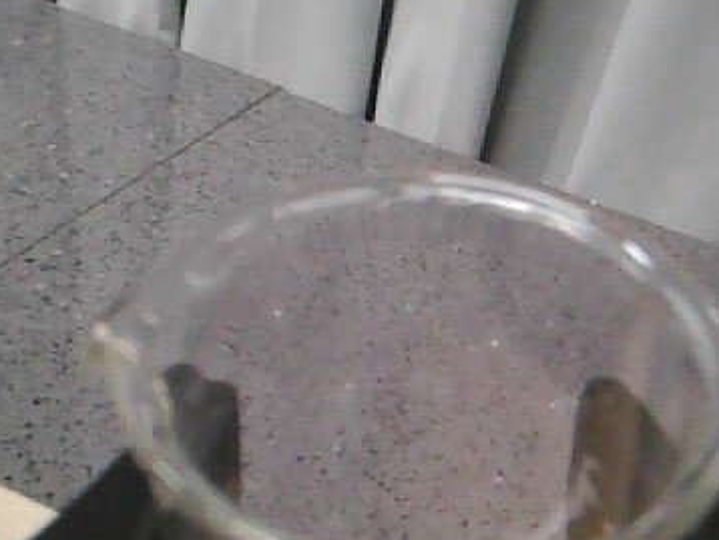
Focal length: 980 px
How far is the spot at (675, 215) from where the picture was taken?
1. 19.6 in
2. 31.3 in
1. 19.6 in
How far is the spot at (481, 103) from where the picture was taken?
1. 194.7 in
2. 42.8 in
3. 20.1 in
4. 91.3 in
3. 20.1 in
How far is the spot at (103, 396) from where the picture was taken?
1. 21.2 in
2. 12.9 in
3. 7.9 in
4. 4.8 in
2. 12.9 in
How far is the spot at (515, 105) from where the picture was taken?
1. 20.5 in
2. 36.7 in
1. 20.5 in
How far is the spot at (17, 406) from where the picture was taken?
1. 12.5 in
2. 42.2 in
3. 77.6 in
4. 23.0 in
1. 12.5 in
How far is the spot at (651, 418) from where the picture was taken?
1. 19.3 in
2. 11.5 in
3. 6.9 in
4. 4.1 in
4. 4.1 in
